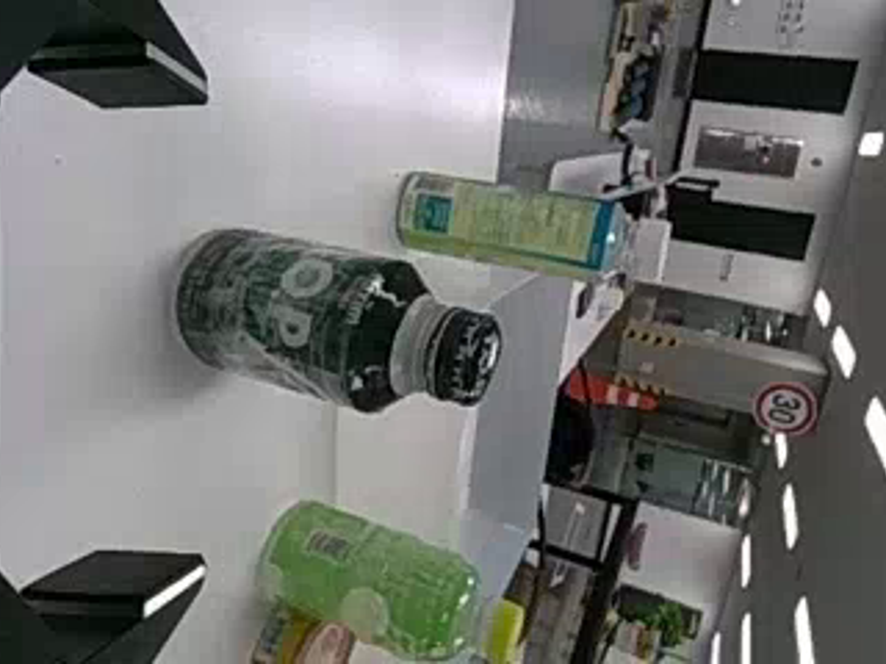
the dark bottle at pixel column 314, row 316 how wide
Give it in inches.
2.2 inches.

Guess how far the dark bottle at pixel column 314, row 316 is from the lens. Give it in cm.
22.4 centimeters.

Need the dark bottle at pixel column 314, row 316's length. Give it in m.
0.134 meters.

